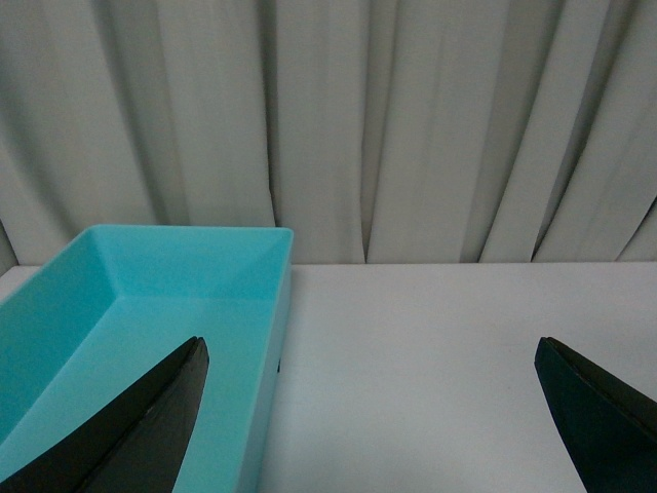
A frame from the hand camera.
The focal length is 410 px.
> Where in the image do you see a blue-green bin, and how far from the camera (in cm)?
(153, 298), 50.9 cm
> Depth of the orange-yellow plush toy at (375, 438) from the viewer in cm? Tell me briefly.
There isn't an orange-yellow plush toy in this view.
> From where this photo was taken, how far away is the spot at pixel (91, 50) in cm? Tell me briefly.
Close to 41.1 cm.
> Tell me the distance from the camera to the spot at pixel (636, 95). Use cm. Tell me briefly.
Somewhere near 44.5 cm.
